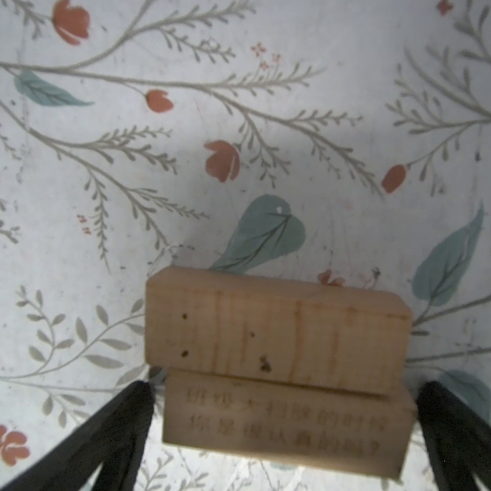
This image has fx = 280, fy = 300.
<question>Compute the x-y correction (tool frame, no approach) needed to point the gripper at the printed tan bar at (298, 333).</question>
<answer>Jog 4mm to the right and 31mm up.</answer>
